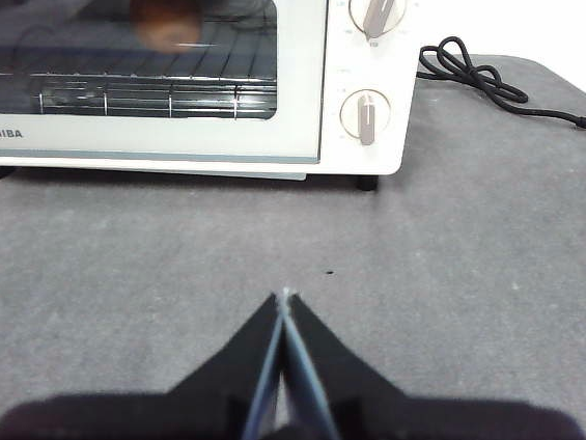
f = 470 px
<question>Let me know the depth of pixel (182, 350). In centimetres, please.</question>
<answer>26.0 centimeters.</answer>
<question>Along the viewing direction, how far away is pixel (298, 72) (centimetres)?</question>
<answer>32.8 centimeters.</answer>
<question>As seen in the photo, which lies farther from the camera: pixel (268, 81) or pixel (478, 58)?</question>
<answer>Pixel (478, 58).</answer>
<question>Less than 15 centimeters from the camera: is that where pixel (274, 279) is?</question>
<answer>No.</answer>
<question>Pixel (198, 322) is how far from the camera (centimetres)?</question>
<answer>27.6 centimeters.</answer>
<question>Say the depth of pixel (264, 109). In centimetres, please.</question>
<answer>34.5 centimeters.</answer>
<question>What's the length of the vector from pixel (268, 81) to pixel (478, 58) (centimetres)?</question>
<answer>53.4 centimeters.</answer>
